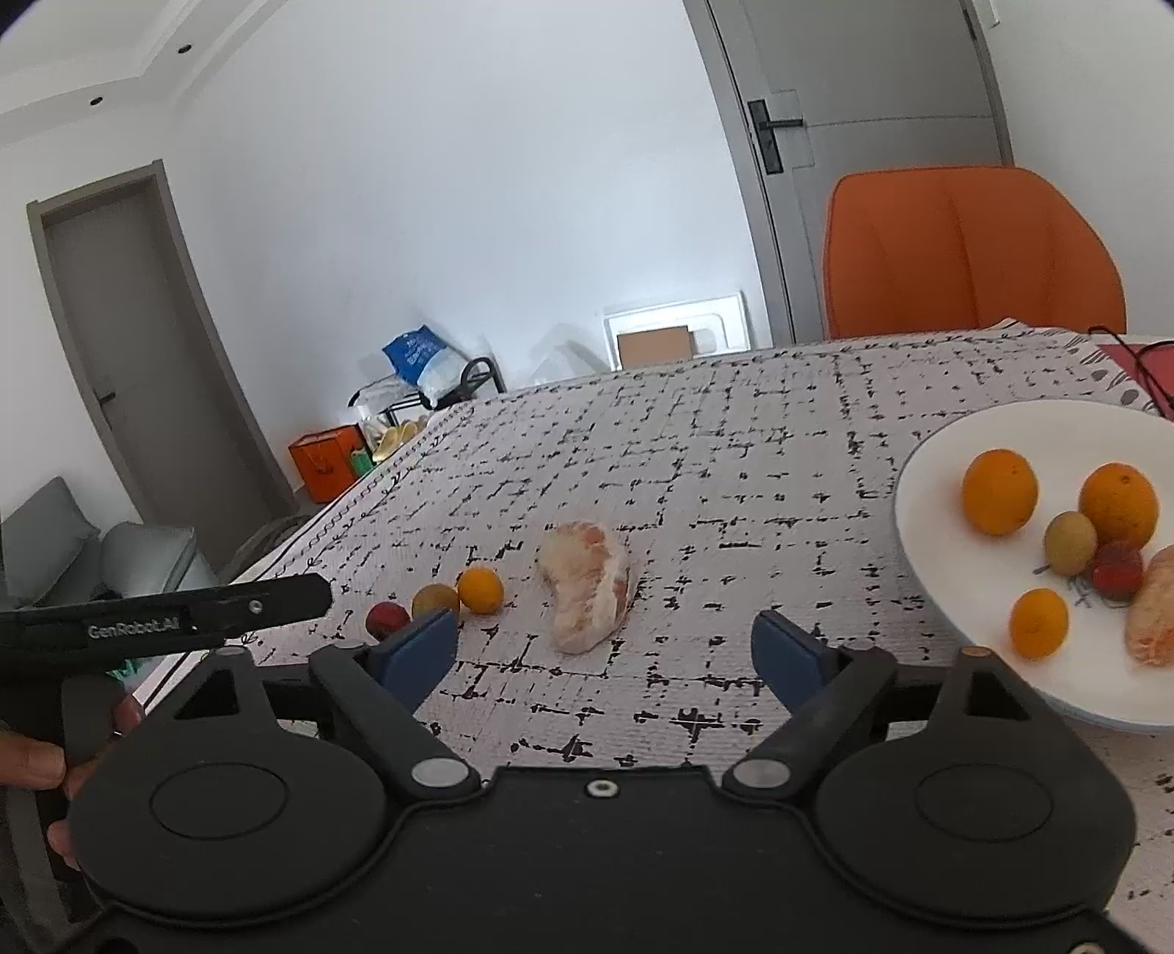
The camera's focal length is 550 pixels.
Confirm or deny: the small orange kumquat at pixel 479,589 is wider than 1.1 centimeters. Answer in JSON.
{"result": true}
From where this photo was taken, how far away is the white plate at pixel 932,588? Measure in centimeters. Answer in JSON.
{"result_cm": 15.9}
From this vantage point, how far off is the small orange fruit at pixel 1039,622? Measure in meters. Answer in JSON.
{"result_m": 0.141}
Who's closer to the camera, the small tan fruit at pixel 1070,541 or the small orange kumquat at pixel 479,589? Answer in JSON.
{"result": "small tan fruit"}
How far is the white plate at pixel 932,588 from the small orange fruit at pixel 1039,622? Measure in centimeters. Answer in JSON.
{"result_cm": 4.5}
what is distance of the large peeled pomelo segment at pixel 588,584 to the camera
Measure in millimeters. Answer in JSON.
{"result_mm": 255}
